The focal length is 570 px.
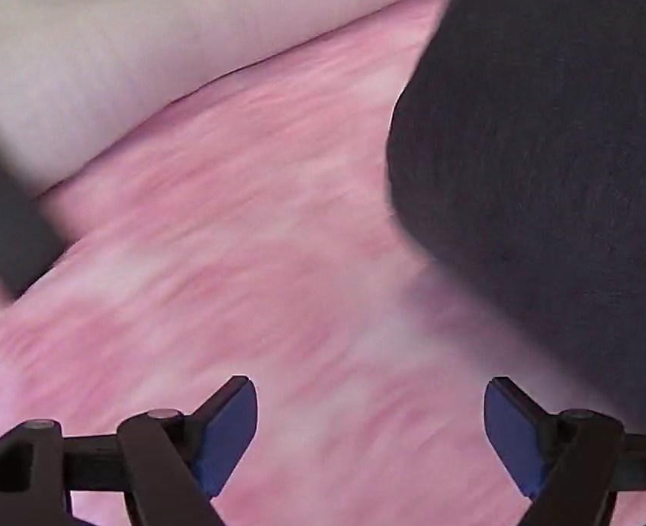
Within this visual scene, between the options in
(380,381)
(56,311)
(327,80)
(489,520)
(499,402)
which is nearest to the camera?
(499,402)

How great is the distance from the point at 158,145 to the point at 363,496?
0.331 metres

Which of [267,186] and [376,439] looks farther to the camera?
[267,186]

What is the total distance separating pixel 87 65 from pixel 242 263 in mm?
217

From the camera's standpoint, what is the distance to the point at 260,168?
1.363 ft

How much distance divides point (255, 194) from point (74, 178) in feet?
0.559

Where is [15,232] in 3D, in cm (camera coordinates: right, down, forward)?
(-23.4, -2.3, 38.2)

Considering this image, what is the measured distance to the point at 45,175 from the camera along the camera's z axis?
0.415 meters

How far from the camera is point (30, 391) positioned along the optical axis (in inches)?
12.62

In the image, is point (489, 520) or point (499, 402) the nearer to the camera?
point (499, 402)

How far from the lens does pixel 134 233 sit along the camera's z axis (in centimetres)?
39.3

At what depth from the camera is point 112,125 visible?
434 mm

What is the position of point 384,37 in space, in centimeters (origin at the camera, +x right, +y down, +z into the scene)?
(5.6, -22.0, 51.8)

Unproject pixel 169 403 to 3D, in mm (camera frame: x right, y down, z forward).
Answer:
(-88, 78, 303)

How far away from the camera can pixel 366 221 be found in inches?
14.46

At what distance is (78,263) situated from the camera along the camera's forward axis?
38.4 centimetres

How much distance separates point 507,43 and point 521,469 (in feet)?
0.497

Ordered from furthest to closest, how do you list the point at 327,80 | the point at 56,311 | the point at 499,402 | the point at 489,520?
the point at 327,80, the point at 56,311, the point at 489,520, the point at 499,402

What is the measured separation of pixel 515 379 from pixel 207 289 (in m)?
0.193

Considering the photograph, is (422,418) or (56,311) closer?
(422,418)

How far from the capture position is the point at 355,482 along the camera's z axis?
10.19 inches

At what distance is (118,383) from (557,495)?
0.293m

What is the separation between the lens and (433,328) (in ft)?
1.007
